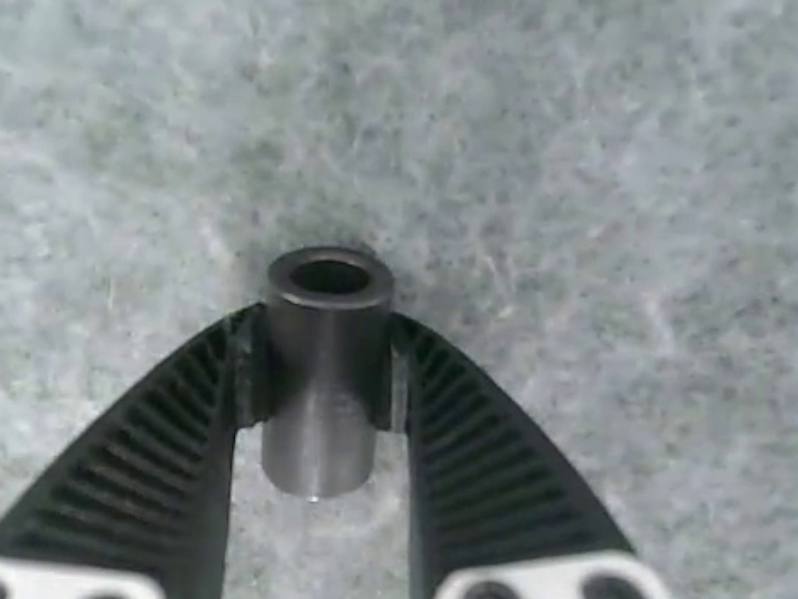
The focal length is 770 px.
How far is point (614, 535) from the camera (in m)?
0.08
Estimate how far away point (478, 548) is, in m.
0.08
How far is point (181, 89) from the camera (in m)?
0.11
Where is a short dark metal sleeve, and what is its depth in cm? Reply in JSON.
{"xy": [333, 302], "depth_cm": 10.5}
